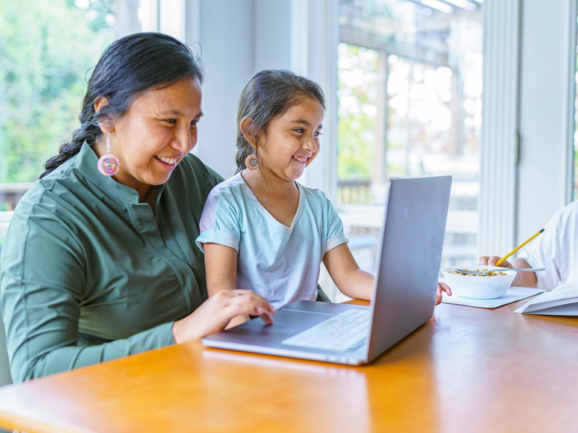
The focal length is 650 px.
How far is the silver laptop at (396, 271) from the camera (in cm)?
100.6
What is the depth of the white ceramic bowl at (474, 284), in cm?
144.8
